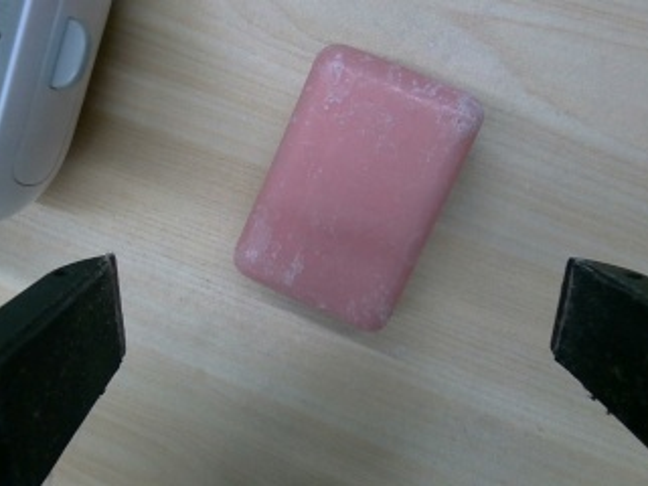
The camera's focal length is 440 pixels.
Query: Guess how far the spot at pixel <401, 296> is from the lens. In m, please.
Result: 0.161 metres
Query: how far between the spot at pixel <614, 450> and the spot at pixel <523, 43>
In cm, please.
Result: 14.3 centimetres
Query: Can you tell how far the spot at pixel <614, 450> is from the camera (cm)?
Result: 15.8 centimetres
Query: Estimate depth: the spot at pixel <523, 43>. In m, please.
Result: 0.151 metres
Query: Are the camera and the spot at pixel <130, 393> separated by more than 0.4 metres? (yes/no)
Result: No
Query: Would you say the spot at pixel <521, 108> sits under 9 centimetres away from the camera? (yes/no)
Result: No
